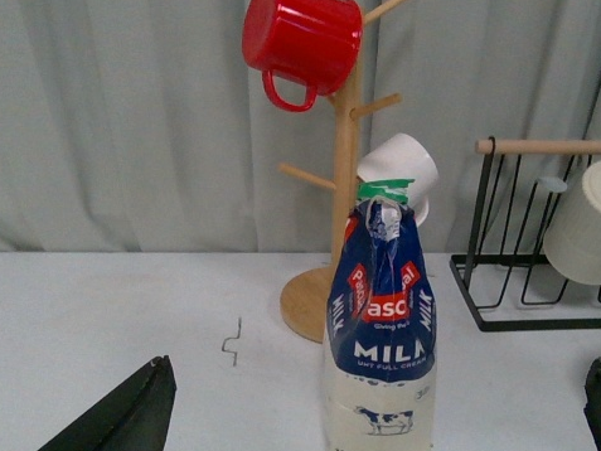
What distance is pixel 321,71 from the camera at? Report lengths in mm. around 376 millimetres
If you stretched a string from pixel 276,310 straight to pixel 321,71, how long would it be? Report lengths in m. around 0.255 metres
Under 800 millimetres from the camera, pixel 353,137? yes
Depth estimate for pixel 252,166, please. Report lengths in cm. around 54.6 centimetres
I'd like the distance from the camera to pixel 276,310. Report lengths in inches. around 20.7 inches
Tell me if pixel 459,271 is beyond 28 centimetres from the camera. yes
